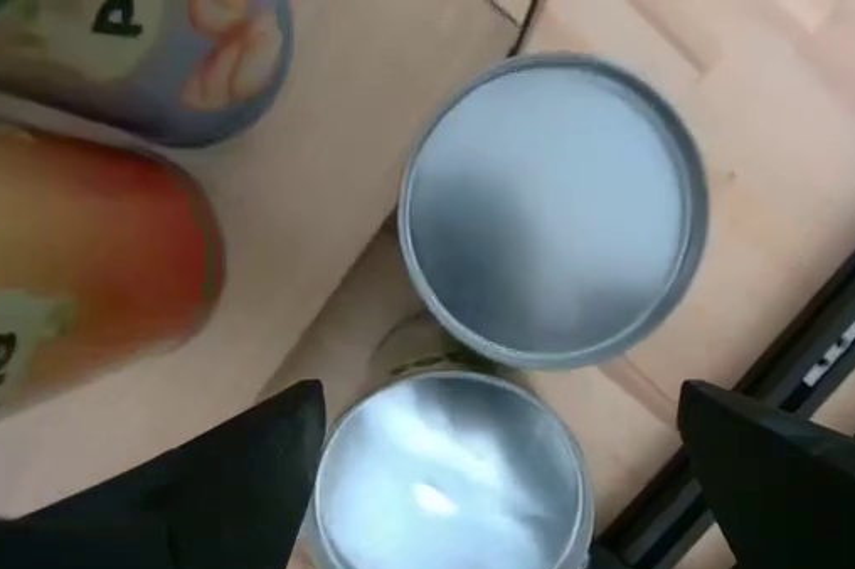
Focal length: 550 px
* **width (the silver lid at (554,201)):** 6.8 centimeters
* **3D dist the silver lid at (554,201) to the can at (165,68):** 8.6 centimeters
* **the can at (165,68) depth estimate:** 11.3 centimeters
